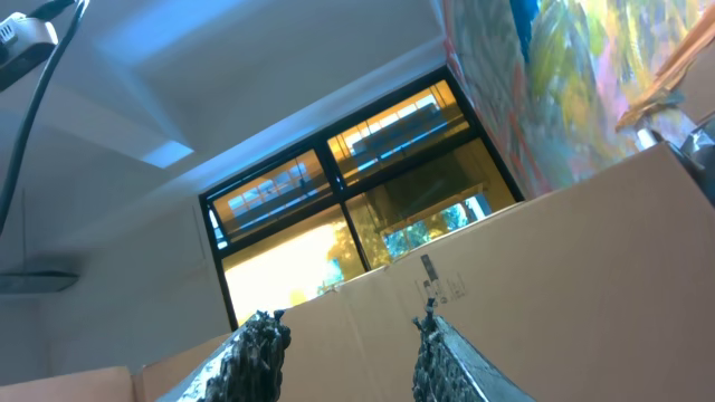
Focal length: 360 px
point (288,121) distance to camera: 107.9 inches
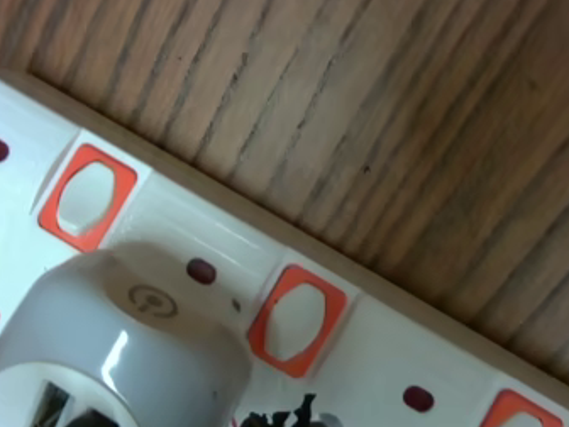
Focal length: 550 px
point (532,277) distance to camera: 5.1 inches
